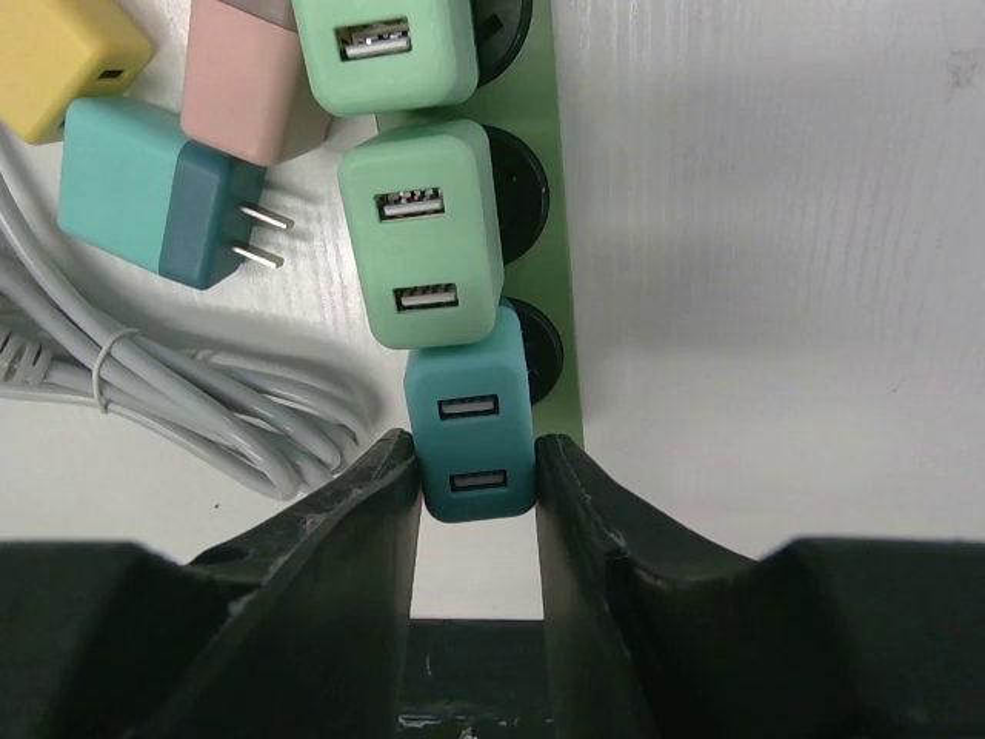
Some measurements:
Going sideways from the right border of the picture to the green power strip, would the path cross the pink plug at [251, 107]'s horizontal position?
1. yes
2. no
Answer: 2
Trimming the image from the bottom edge upward, which of the green power strip or the teal-and-blue plug at [470, 408] stays visible longer?
1. the teal-and-blue plug
2. the green power strip
Answer: 2
Of the two ends of the x-interval covering the teal plug at [148, 196] and the green power strip, which, right or left, is set by the teal plug at [148, 196]?
1. left
2. right
Answer: 1
If a tape measure were stretched from the teal-and-blue plug at [470, 408] to the yellow plug at [66, 50], which way would it unroll in the image, left or right?
1. right
2. left
Answer: 2
Cropping away the upper part of the picture bit by bit, which of the teal-and-blue plug at [470, 408] or the yellow plug at [66, 50] is the last to remain?
1. the yellow plug
2. the teal-and-blue plug
Answer: 2
Counting items across the picture from one side, which side, left or right, should you count from for the yellow plug at [66, 50] to be counted before the pink plug at [251, 107]?
1. left
2. right
Answer: 1
